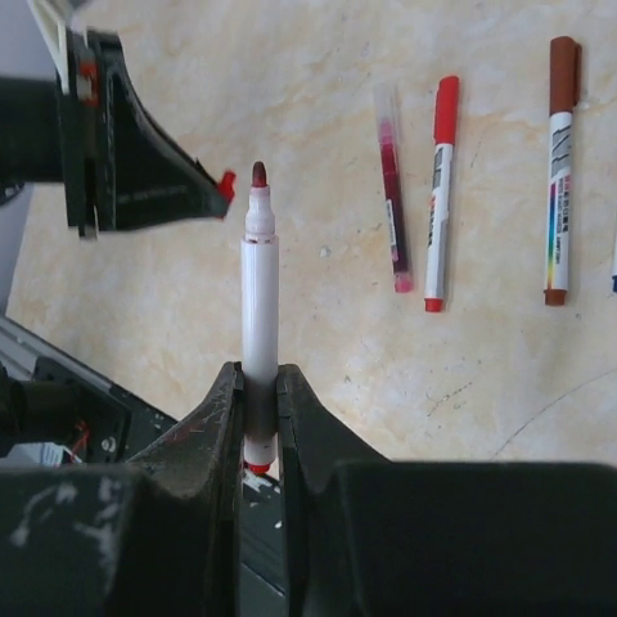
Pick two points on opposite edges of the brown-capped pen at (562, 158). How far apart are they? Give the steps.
Real size ~ 13.9 cm
Edges: (559, 305), (566, 38)
Apparent size = sqrt((566 - 559)**2 + (305 - 38)**2) = 267 px
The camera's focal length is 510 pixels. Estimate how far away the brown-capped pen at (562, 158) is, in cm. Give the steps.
Depth = focal length * real size / apparent size = 510 * 13.9 / 267 = 26.6 cm
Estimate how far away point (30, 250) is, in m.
0.67
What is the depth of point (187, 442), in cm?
9.4
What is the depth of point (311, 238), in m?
0.36
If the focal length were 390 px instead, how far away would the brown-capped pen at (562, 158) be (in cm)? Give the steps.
Depth = focal length * real size / apparent size = 390 * 13.9 / 267 = 20.3 cm
